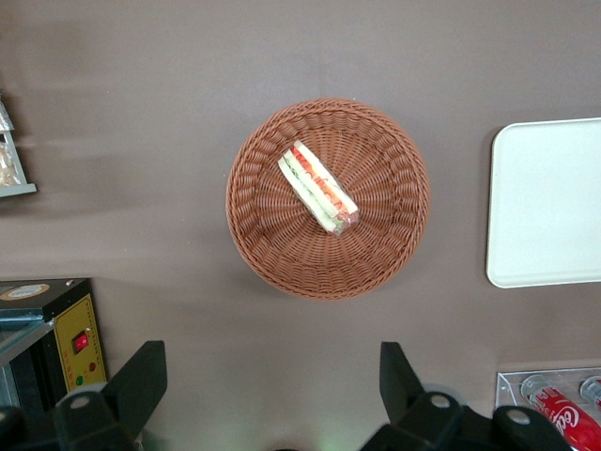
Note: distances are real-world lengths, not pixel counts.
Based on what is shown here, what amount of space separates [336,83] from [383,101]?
0.248ft

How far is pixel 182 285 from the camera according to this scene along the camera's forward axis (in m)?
0.608

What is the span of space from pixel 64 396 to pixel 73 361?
0.047 meters

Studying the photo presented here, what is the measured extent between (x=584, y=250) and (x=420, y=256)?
0.894ft

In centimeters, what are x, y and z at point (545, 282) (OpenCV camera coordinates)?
(40.8, 8.7, 61.0)

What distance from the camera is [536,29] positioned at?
52.4 centimetres

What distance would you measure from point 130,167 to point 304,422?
53.8 centimetres

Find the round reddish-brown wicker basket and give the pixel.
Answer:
[254,244]

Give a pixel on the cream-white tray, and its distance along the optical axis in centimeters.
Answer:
(549, 201), 57.9 centimeters

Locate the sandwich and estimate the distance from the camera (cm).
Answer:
[316,188], 47.5 cm

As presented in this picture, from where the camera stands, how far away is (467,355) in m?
0.643

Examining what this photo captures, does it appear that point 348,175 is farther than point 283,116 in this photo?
Yes

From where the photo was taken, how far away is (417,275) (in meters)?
0.608

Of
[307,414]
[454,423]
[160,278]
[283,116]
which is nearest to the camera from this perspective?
[454,423]

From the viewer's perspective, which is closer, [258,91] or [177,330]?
[258,91]

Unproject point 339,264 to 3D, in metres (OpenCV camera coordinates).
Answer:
(0.058, 0.055, 0.586)

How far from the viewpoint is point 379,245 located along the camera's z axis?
0.572 m

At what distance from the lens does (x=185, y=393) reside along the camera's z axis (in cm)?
65.4

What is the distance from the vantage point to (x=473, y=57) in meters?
0.532

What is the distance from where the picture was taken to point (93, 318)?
23.47 inches

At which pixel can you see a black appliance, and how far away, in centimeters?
(56, 329), 51.0 centimeters
